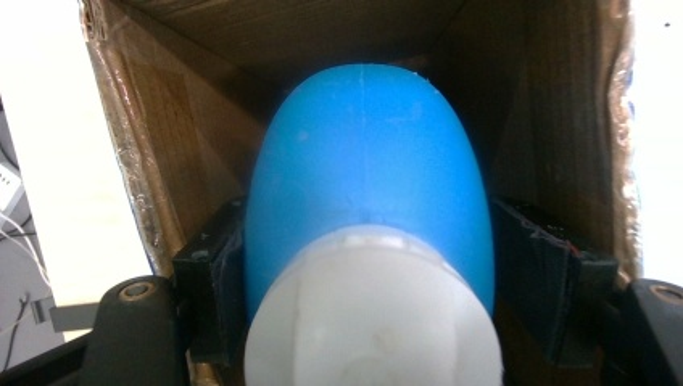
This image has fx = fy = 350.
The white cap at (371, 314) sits 5.2 cm from the camera.
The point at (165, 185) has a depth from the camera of 7.7 cm.
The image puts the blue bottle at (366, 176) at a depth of 7.3 cm.
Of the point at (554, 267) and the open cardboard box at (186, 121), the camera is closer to the point at (554, 267).
